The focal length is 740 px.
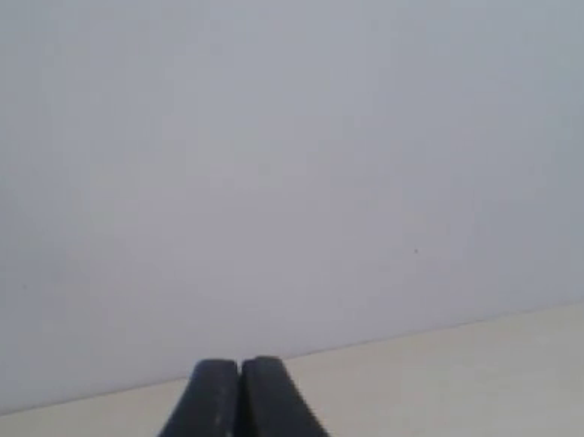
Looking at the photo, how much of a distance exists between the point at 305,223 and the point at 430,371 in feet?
0.54

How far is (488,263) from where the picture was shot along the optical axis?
677 mm

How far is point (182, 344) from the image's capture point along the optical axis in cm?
69.2

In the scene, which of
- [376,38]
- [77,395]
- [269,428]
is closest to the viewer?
[269,428]

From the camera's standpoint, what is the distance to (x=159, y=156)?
625 mm

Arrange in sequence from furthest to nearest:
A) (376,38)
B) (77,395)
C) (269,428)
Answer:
(77,395) > (376,38) > (269,428)

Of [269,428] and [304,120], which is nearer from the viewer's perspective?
[269,428]

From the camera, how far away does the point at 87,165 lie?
62.3 centimetres

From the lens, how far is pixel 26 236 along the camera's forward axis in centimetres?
64.0

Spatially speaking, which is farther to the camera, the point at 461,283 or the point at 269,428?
the point at 461,283

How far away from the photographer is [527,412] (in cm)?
56.0

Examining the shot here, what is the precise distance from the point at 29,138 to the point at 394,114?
307mm

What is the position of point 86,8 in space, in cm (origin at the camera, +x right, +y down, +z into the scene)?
(-16.2, -16.6, 57.2)

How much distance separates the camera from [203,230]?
65.3 cm

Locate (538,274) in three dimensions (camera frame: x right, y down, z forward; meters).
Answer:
(0.218, 0.049, 0.684)

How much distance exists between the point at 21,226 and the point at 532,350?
1.473 ft

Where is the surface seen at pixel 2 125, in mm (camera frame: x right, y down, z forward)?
(-243, -78, 604)

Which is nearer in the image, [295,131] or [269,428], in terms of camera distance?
[269,428]

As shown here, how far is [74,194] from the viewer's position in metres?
0.63

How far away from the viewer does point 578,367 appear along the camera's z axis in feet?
1.98

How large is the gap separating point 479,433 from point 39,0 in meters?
0.46

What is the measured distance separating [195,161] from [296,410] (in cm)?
54.2

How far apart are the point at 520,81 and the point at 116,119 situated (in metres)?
0.33
